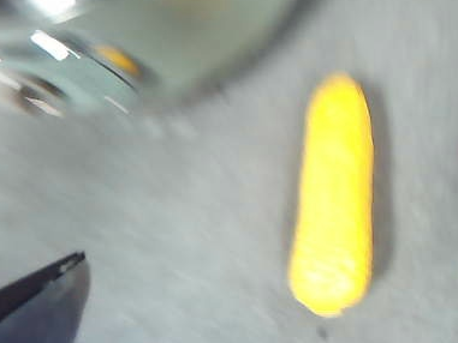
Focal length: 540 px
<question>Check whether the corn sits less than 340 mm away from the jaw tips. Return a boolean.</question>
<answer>true</answer>
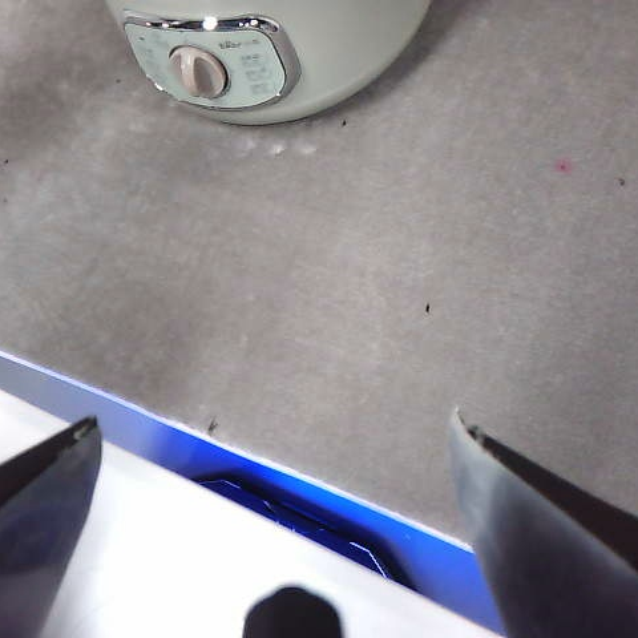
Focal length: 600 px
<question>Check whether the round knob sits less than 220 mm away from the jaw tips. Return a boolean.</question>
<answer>false</answer>
